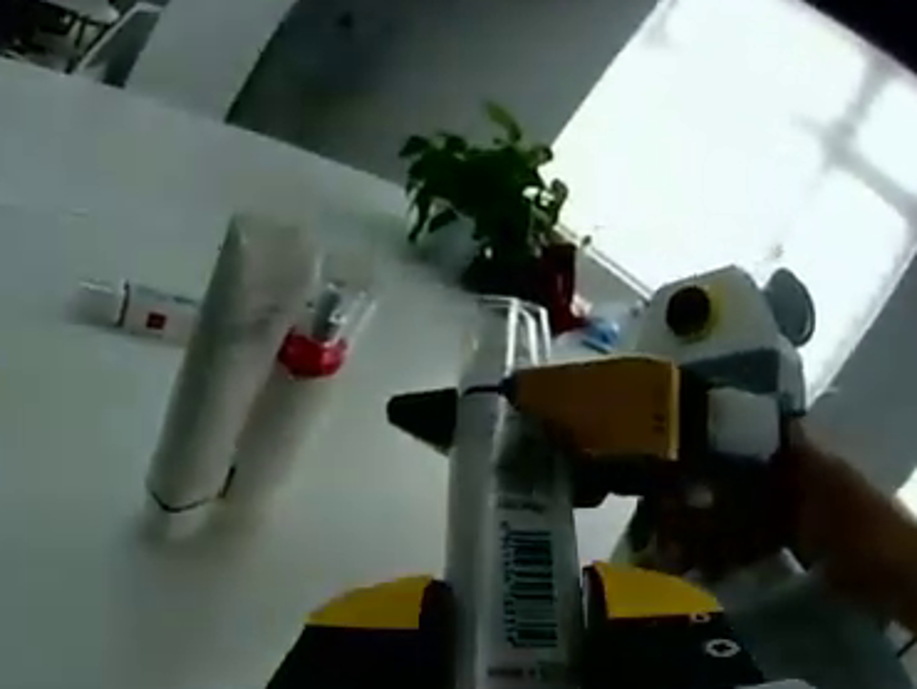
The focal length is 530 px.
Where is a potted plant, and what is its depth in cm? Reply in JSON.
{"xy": [489, 187], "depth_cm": 102.4}
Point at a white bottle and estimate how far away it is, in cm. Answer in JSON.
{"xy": [263, 278], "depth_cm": 18.4}
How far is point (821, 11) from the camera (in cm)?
200.3
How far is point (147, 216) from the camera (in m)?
0.49
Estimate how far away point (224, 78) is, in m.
2.42
